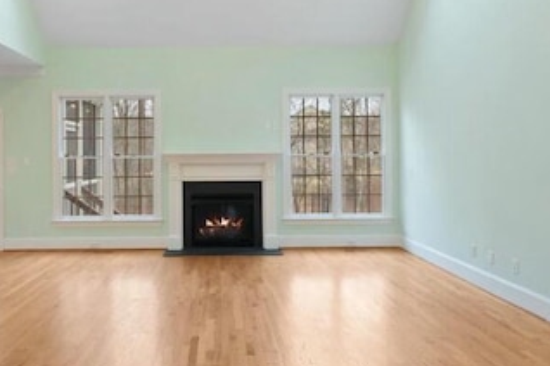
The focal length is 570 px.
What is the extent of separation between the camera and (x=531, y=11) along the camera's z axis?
4.62 metres

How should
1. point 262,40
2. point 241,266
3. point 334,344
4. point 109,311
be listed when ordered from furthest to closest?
point 262,40, point 241,266, point 109,311, point 334,344

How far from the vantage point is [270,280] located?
5915mm

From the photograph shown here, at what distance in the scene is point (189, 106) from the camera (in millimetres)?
7861

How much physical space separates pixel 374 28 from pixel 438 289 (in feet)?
12.6

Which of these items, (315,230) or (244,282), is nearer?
(244,282)

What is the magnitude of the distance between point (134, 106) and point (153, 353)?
495 centimetres

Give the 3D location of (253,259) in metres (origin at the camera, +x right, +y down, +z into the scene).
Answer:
(-0.29, 0.95, 7.16)

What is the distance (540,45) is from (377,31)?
11.8 ft

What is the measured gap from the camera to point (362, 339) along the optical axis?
3.96m

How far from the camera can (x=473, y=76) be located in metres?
5.70

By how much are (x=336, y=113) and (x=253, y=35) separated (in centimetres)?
160

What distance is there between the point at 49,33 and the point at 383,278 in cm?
529

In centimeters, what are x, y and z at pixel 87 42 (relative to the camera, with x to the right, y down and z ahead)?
(-259, -194, 761)

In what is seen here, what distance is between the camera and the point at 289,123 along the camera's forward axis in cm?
805

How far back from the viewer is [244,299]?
506 cm

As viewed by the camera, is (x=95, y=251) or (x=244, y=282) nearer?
(x=244, y=282)

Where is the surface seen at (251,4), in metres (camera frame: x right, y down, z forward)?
(-0.32, -2.31, 7.33)

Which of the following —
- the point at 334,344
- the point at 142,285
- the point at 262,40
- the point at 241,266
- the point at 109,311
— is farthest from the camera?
the point at 262,40

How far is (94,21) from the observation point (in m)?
7.30

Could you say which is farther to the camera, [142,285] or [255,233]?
[255,233]

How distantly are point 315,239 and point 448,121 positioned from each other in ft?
8.47

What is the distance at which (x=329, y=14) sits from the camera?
7570mm
